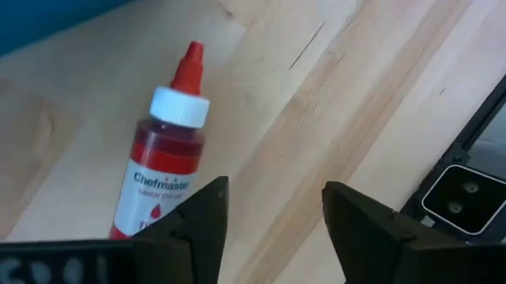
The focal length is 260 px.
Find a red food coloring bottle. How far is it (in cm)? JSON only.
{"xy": [162, 165], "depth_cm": 12.1}
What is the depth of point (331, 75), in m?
0.17
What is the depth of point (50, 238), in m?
0.15
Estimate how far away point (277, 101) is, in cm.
16.3
